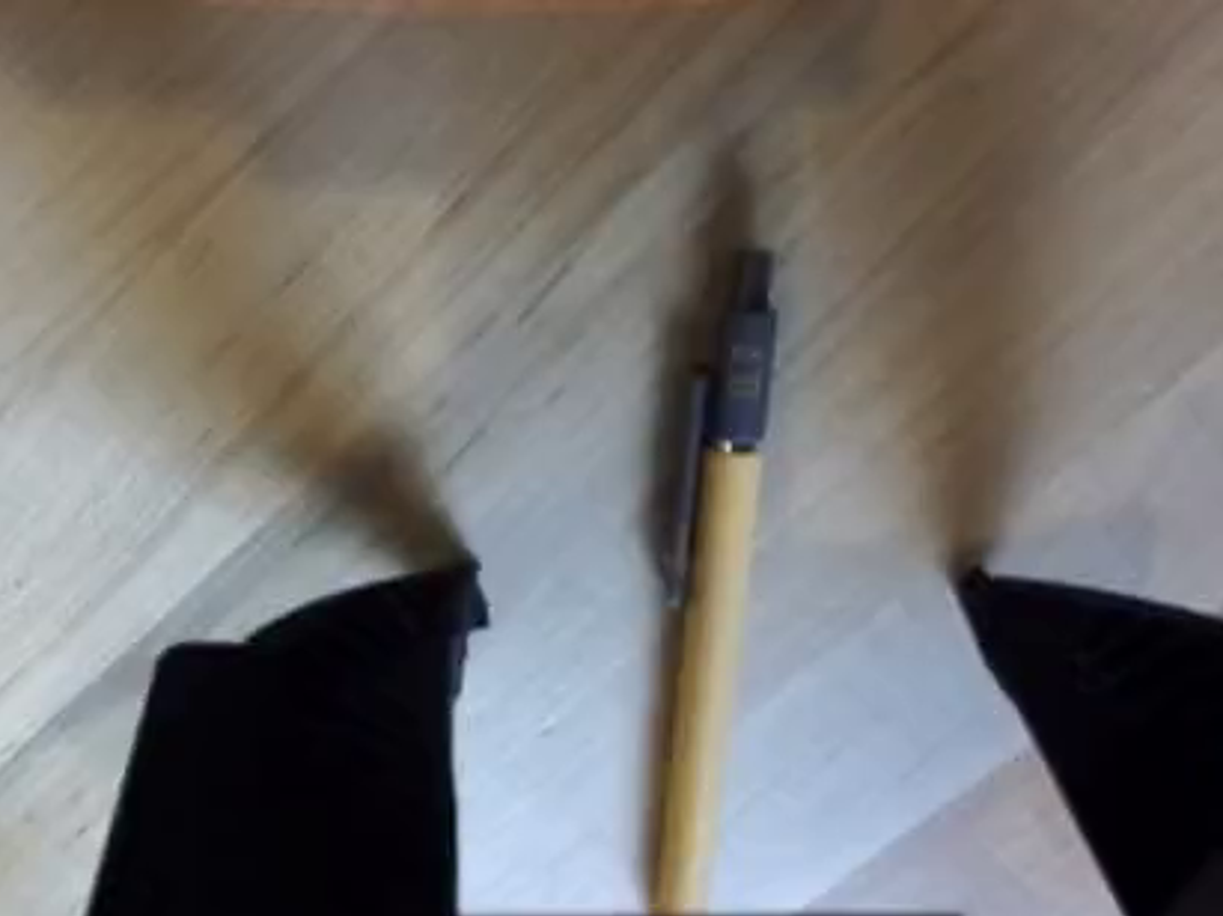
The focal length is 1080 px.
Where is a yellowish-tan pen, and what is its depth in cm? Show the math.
Pixel: (712, 551)
Endpoints: (670, 578), (744, 586)
Span in the image = sqrt((744 - 670)^2 + (586 - 578)^2) = 74 px
Physical span: about 1.3 cm
Distance from the camera = focal length * physical span / span in the image = 1080 * 1.3 / 74 = 19.0 cm
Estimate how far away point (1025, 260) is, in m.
0.187
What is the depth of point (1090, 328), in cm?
19.1
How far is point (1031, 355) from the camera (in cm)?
19.2
